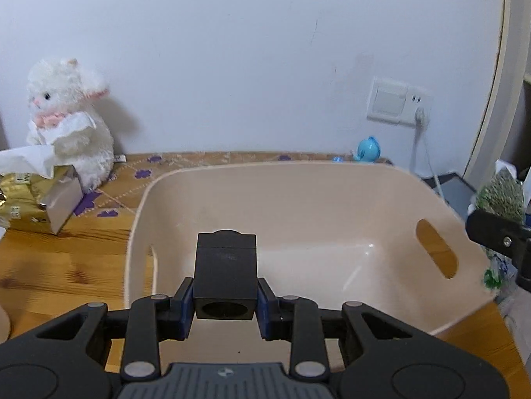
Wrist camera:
<question>What's the camera depth reading for the beige plastic tub?
A) 57 centimeters
B) 191 centimeters
C) 31 centimeters
D) 105 centimeters</question>
<answer>C) 31 centimeters</answer>
<question>How broad is the black square block?
A) 1 centimeter
B) 3 centimeters</question>
<answer>B) 3 centimeters</answer>
<question>I'm curious how long the black square block is.
A) 22 centimeters
B) 5 centimeters
C) 47 centimeters
D) 10 centimeters</question>
<answer>B) 5 centimeters</answer>
